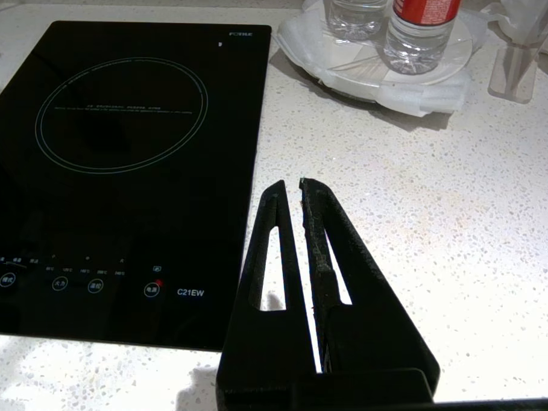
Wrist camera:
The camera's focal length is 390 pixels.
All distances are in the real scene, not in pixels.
From pixel 459,107 to pixel 90,183 it is 37.4 cm.
The camera depth at the counter at 483,225 is 34.9 cm.
The camera is separated from pixel 467,104 by 44.0 cm.
In camera coordinates, pixel 362,142 has a depth of 40.7 cm.
